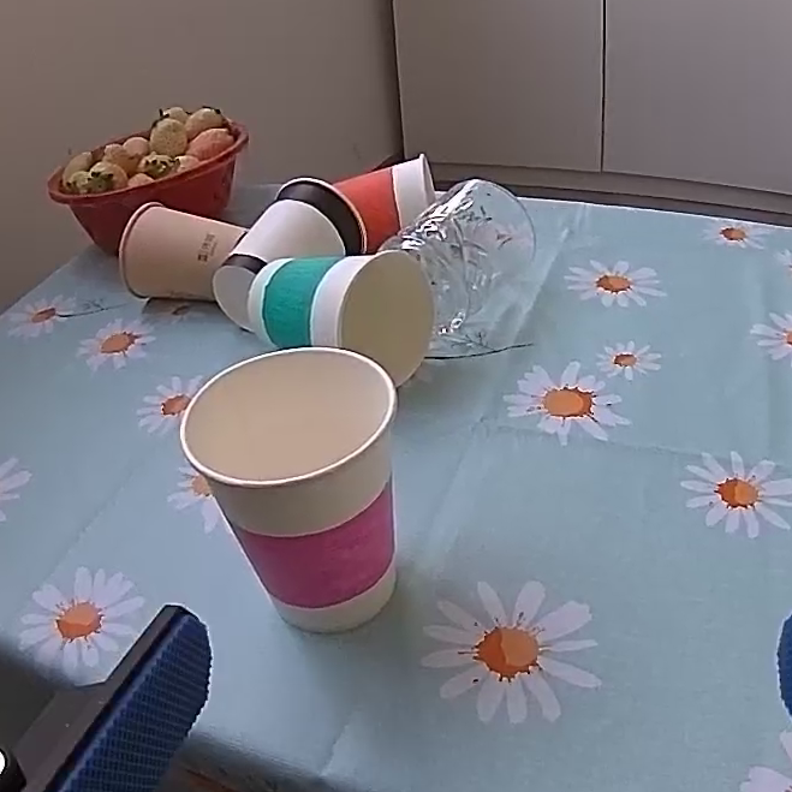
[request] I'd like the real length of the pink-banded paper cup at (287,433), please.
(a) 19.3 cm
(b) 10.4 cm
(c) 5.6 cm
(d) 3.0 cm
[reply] b
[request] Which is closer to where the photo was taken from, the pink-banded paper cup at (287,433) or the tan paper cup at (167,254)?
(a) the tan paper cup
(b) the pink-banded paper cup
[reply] b
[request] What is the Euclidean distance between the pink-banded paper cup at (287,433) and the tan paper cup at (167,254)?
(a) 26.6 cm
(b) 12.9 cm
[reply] a
